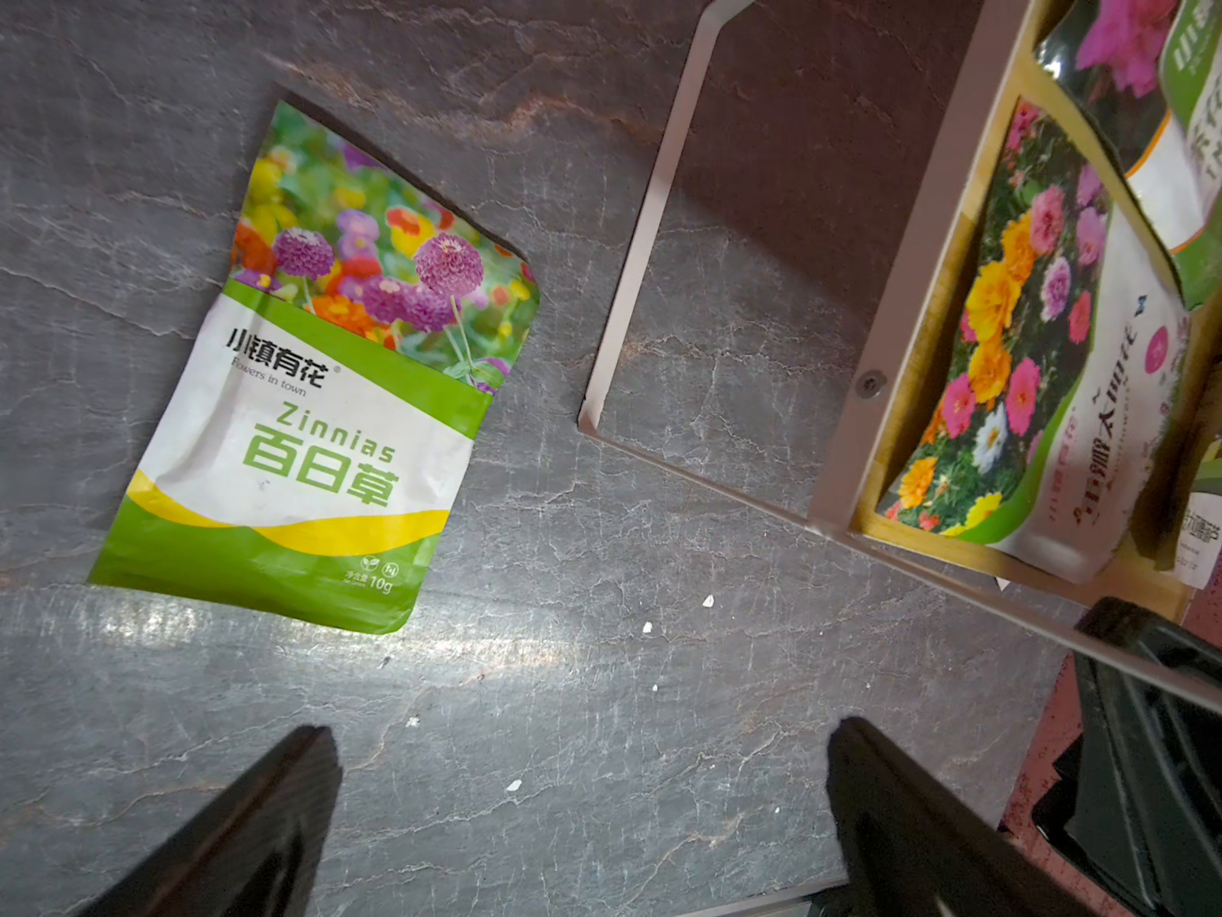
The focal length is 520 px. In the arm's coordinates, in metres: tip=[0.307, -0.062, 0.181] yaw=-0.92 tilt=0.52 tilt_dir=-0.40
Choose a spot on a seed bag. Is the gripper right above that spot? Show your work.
Seed bag: pixel (292, 488)
Spot straight below the gripper: (424, 498)
Offset right in the picture ≈ -0.052 m
Offset up in the picture ≈ 0.011 m
Picture right, in the arm's axes = (cos(yaw), sin(yaw)) = (cos(-0.92), sin(-0.92)) = (0.606, -0.796)
Picture up, in the arm's axes = (-sin(yaw), cos(yaw)) = (0.796, 0.606)
Move = offset right · picture right + offset up · picture up = -0.052 · (0.606, -0.796) + 0.011 · (0.796, 0.606) = (-0.023, 0.048) m
Goal = tip + move = (0.307, -0.062) + (-0.023, 0.048) = (0.284, -0.014) m
Length of the move = √((-0.023)² + 0.048²) = 0.053 m
Lined up (within 0.02 m)? 0.053 ≥ 0.02, so no
